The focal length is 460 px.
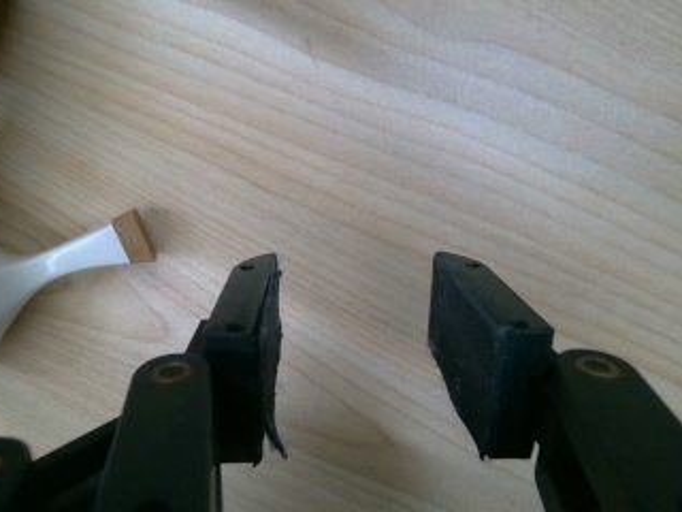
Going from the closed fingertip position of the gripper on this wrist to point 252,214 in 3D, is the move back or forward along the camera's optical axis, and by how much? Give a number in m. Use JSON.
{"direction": "forward", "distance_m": 0.034}

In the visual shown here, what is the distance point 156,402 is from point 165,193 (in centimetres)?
9.8

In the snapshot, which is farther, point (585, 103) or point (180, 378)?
point (585, 103)

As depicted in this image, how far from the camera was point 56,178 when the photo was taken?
0.14 m

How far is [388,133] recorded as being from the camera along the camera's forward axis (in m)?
0.15

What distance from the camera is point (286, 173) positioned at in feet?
0.48

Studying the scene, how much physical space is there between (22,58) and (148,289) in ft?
0.28

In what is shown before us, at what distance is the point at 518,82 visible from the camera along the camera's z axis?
0.15 metres

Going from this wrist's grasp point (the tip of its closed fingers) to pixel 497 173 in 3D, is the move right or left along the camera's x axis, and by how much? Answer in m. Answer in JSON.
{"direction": "right", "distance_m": 0.046}

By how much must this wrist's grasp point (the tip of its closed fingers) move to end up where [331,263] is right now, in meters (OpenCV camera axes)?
(-0.006, -0.004, 0.035)

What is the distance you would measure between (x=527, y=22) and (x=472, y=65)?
0.86 inches

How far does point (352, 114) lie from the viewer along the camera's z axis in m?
0.15

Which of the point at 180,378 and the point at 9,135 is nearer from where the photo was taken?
the point at 180,378

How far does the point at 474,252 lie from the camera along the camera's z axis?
0.488 feet

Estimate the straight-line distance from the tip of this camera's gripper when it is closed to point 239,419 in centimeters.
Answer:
4.7

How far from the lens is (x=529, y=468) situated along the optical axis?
150 mm

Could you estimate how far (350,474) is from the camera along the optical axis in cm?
14.9

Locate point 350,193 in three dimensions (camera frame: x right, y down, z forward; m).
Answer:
(0.003, -0.020, 0.147)

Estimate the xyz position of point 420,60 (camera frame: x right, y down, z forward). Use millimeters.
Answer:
(25, -61, 147)

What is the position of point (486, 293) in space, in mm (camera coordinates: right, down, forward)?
(26, 7, 83)

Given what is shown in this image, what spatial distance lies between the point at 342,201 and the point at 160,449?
104mm

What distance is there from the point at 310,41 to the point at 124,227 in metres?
0.08

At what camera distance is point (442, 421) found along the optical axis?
0.491 ft

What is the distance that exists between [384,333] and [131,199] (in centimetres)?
9.2
